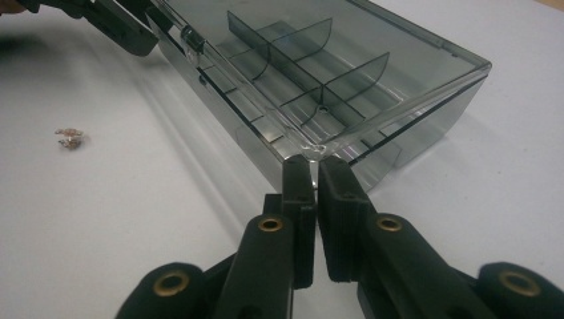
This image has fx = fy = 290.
distant one of the spot at pixel column 69, row 285, the spot at pixel column 338, row 31 = spot at pixel column 338, row 31
camera-to-spot at pixel column 209, row 132 distance (millimeters) = 187
the spot at pixel column 19, row 37/the spot at pixel column 35, row 118 closer to camera = spot at pixel column 35, row 118
viewer distance to the spot at pixel column 258, row 233 (millimeters) = 65
the spot at pixel column 153, row 237 camera distance (millimeters) = 143
the spot at pixel column 35, row 118 to the spot at pixel column 19, row 37 straight line (millimeters) = 123
the spot at pixel column 258, row 233 → the spot at pixel column 69, row 285 length (millimeters) = 118
the spot at pixel column 338, row 31 / the spot at pixel column 209, row 132 distance (millimeters) = 127
